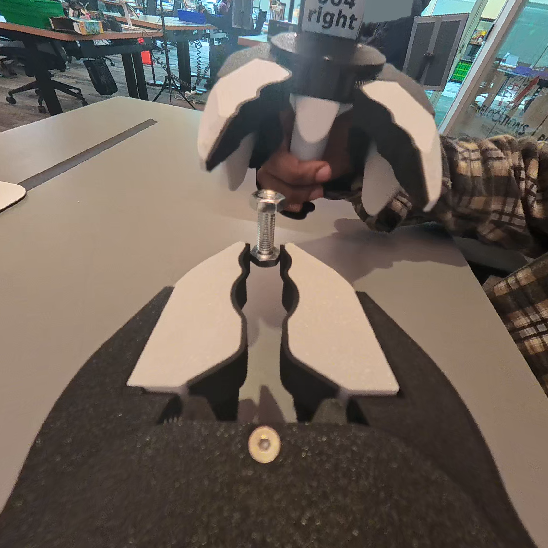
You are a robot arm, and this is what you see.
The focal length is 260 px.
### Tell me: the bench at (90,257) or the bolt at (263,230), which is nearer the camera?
The bolt is closer to the camera.

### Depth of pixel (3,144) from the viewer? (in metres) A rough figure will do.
About 0.40 metres.

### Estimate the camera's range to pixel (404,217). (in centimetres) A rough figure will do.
The depth is 32 centimetres.

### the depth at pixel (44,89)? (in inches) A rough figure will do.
Looks like 71 inches.

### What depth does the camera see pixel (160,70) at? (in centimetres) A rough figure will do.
Estimated at 424 centimetres.

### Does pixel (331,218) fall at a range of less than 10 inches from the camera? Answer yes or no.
no

